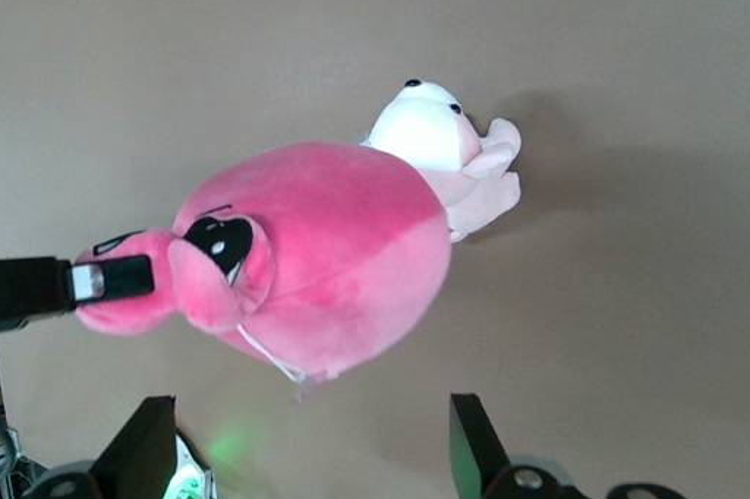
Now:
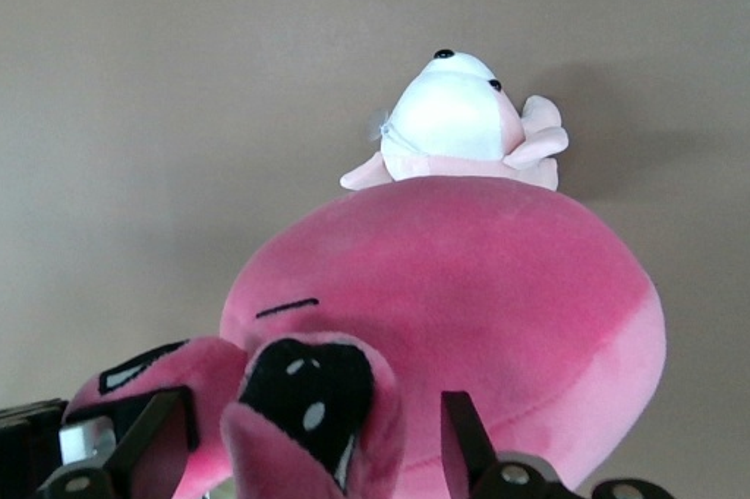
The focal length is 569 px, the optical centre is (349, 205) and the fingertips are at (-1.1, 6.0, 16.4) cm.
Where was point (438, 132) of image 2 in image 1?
[407, 147]
